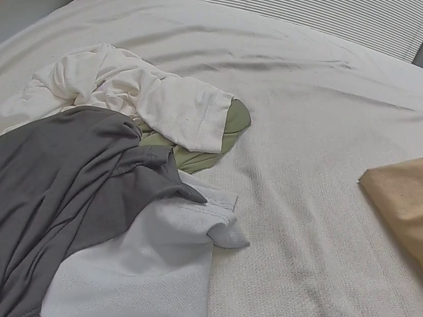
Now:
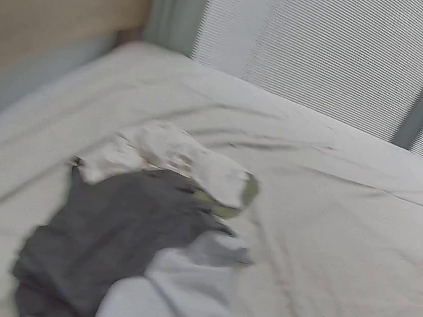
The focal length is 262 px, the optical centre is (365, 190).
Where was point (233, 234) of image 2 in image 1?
[201, 199]
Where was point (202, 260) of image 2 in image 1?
[145, 261]
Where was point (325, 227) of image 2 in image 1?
[360, 167]
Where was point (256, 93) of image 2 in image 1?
[245, 16]
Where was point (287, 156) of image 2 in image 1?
[291, 76]
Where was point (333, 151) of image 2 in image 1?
[351, 70]
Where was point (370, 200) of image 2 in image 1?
[411, 126]
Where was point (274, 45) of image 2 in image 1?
out of view
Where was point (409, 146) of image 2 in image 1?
out of view
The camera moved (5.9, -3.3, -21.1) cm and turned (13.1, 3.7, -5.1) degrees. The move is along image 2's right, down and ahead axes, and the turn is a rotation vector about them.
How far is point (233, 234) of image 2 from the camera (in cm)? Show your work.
Same point in image 1: (201, 199)
Lens distortion: too large to triangulate
Depth by eye ≈ 40.4 cm
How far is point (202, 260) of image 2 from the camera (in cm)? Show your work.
Same point in image 1: (145, 261)
Lens distortion: too large to triangulate
Depth by eye ≈ 34.6 cm
